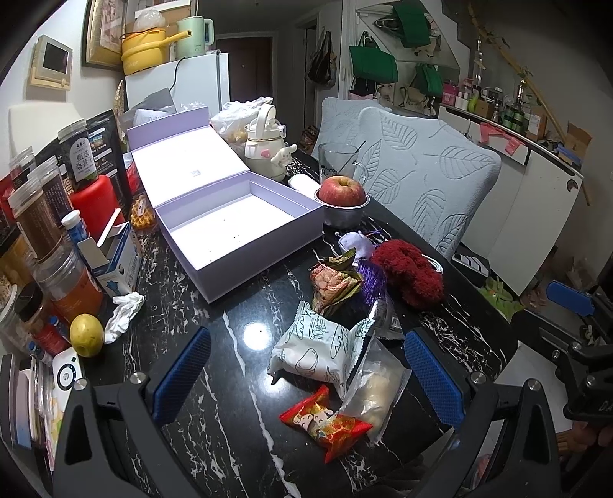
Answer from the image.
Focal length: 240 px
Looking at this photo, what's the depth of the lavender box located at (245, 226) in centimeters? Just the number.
41.5

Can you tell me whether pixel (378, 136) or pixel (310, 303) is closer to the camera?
pixel (310, 303)

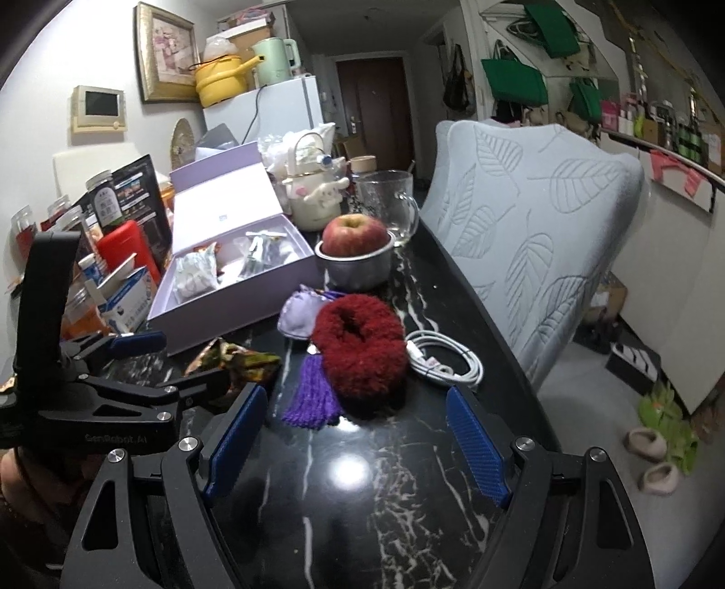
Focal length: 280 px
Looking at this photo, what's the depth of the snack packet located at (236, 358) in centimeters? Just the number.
20.6

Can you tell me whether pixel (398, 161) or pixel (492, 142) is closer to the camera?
pixel (492, 142)

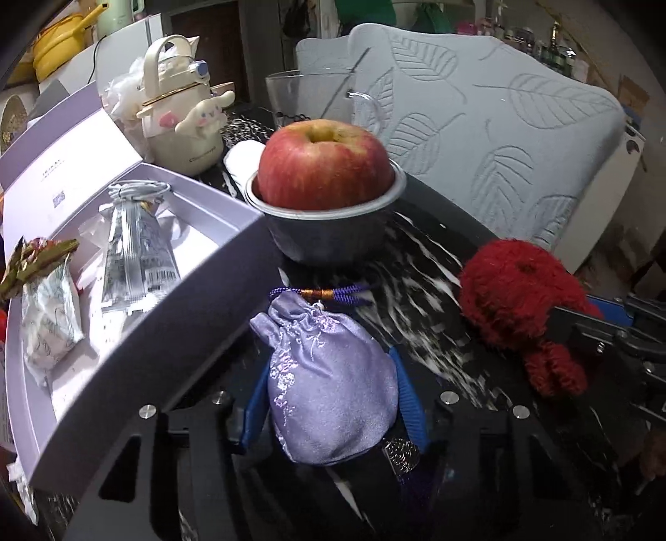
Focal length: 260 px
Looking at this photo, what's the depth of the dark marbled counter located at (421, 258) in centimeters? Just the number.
17.4

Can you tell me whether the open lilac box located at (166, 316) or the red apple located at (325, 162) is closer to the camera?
open lilac box

